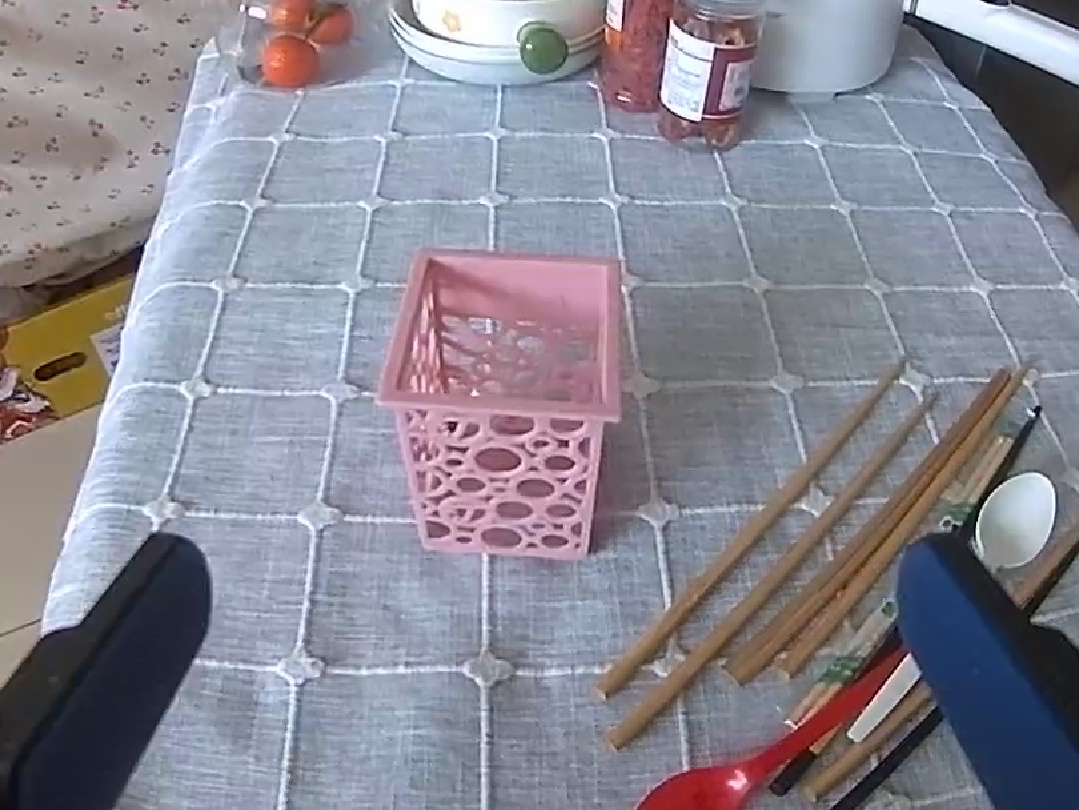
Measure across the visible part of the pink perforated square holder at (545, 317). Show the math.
Actual size: about 11.8 cm
Edge pixels: (490, 552), (505, 255)
Size in pixels = sqrt((505 - 490)^2 + (552 - 255)^2) = 297 px
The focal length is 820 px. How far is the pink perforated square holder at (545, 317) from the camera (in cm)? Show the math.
Distance = focal length * actual size / size in pixels = 820 * 11.8 / 297 = 32.6 cm
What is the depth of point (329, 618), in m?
0.300
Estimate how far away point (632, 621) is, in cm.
30.3
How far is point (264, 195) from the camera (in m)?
0.481
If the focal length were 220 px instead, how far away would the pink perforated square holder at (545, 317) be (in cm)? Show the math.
Distance = focal length * actual size / size in pixels = 220 * 11.8 / 297 = 8.7 cm
